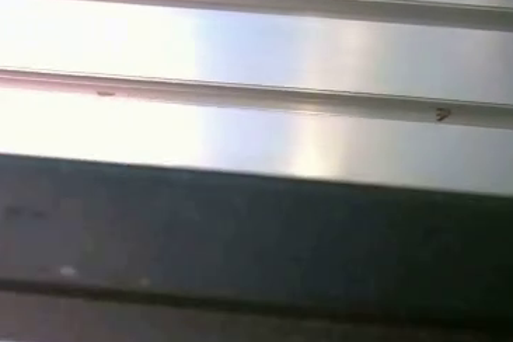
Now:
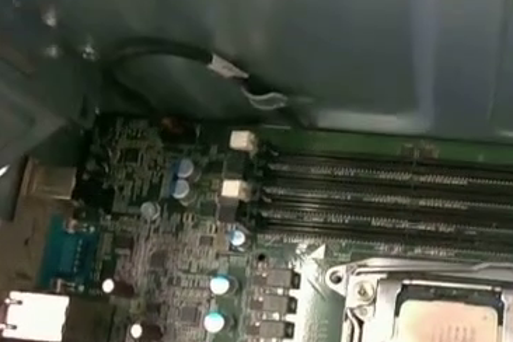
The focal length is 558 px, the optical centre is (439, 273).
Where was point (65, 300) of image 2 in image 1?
out of view
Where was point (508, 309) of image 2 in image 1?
out of view
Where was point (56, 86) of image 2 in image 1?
out of view
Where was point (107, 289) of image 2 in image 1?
out of view
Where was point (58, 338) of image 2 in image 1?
out of view
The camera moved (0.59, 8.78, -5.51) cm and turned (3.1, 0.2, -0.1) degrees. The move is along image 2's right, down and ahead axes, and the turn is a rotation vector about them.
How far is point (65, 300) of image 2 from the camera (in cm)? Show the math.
Match in image 1: out of view, so can't triangulate
Estimated depth ~ 20.0 cm
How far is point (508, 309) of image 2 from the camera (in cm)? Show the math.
Match in image 1: out of view, so can't triangulate
Estimated depth ~ 22.1 cm
